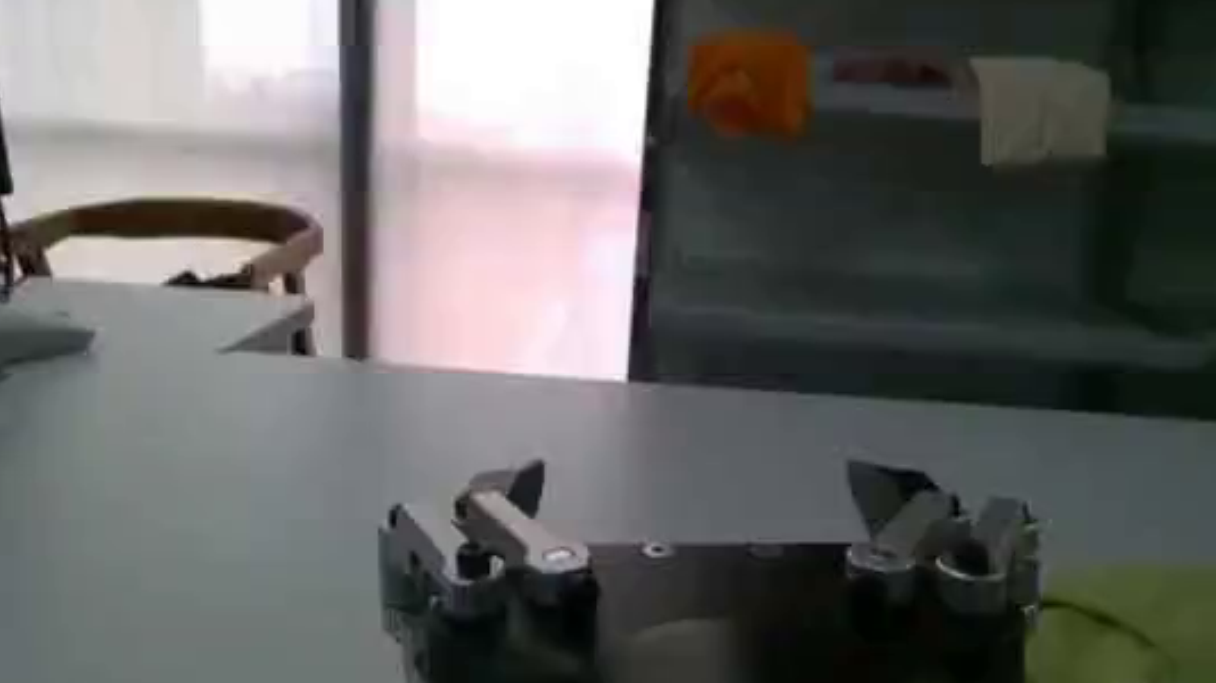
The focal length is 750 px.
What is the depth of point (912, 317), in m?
1.24
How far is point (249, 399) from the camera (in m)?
0.56
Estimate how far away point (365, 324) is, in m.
1.84
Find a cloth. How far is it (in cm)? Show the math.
Position in the image: (1044, 94)
Edges: (982, 111), (1110, 111)
Apparent size = 1110 - 982 = 128 px
Real size ≈ 19.7 cm
Depth = focal length × real size / apparent size = 750 × 19.7 / 128 = 115.4 cm
